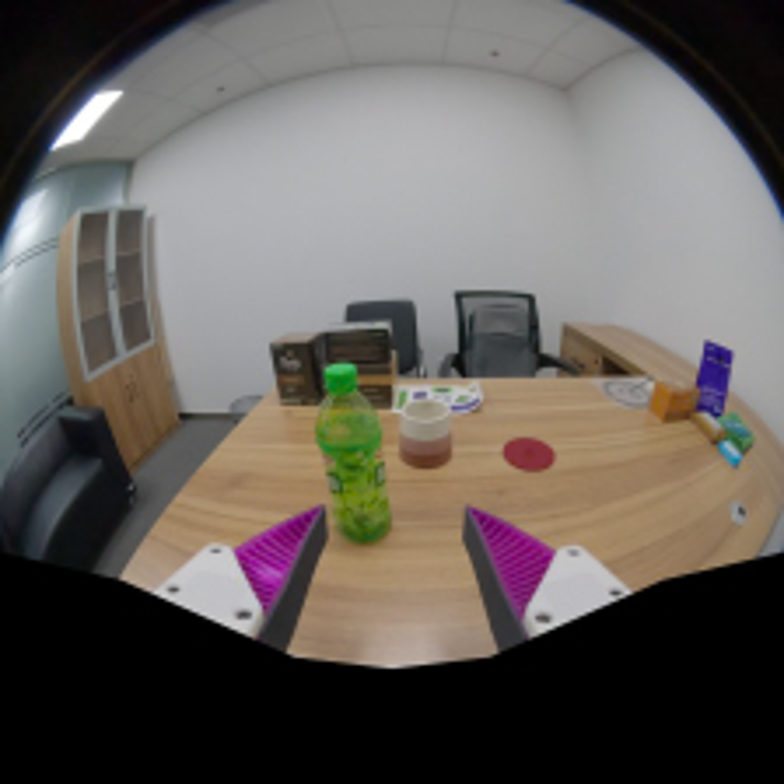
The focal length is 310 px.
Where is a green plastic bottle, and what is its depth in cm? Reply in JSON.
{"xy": [348, 425], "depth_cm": 26.7}
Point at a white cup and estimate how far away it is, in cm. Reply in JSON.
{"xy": [425, 425], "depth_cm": 42.0}
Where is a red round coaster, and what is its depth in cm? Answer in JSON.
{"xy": [519, 453], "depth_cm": 45.4}
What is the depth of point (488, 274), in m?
1.674
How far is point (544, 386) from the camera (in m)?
0.686
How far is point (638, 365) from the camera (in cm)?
79.5
